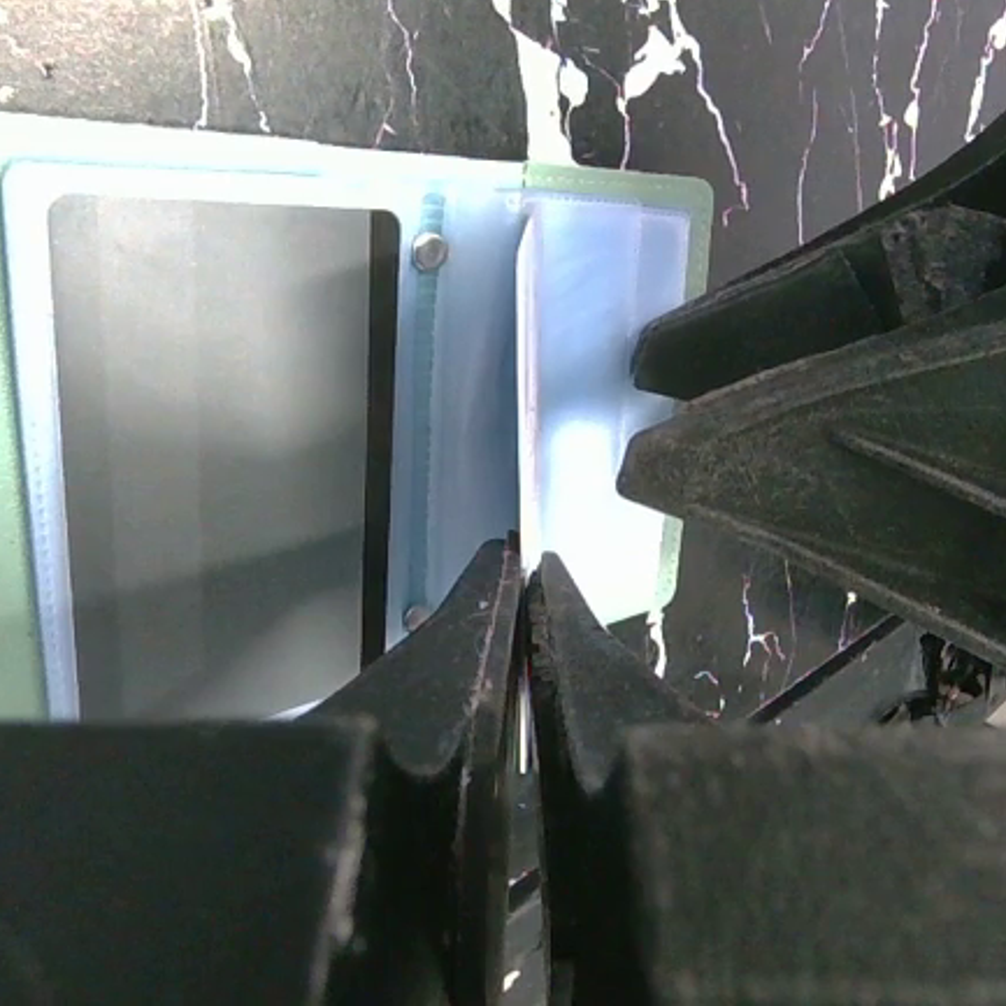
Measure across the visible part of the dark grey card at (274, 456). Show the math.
Real size ≈ 5.3 cm
Edge pixels: (63, 456), (389, 456)
Apparent size = 389 - 63 = 326 px
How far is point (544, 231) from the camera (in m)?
0.176
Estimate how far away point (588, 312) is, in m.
0.187
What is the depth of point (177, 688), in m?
0.144
